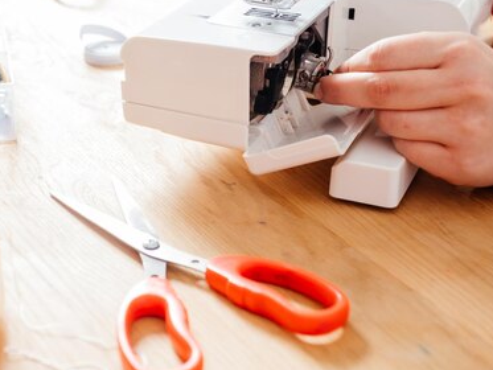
distance camera the scissors
In cm, please.
74.6 cm
What depth does the camera see the orange scissor handle located at [272, 301] at (cm)?
72.4 cm
